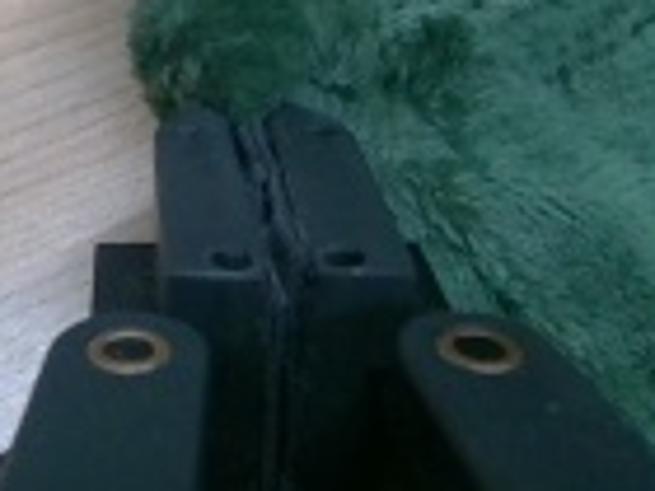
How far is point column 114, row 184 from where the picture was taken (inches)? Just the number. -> 6.0
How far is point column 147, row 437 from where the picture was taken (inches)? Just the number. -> 2.6
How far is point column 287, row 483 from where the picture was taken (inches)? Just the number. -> 3.4
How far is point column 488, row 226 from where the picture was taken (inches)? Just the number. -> 4.6
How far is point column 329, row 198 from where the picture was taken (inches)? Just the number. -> 3.5
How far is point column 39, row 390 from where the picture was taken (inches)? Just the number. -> 2.7
